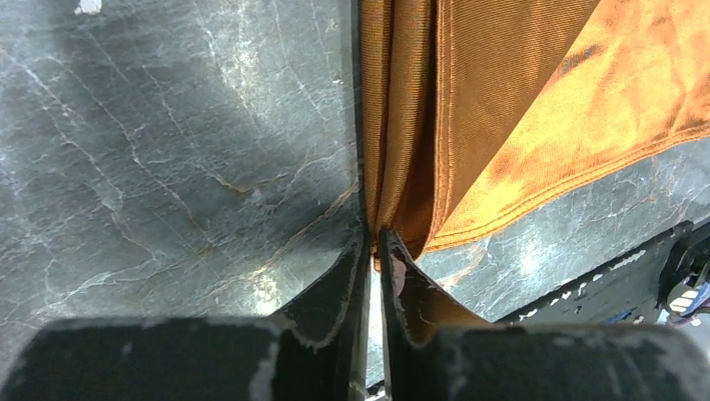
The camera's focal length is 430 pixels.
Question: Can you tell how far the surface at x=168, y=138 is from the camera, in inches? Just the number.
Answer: 4.1

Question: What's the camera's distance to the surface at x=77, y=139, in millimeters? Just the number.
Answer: 95

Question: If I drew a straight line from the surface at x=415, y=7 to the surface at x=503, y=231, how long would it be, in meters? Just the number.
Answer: 0.118

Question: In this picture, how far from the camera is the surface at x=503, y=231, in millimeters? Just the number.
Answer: 198

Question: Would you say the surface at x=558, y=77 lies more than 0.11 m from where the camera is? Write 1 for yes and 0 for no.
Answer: 1

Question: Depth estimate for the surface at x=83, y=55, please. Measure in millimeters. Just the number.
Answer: 89

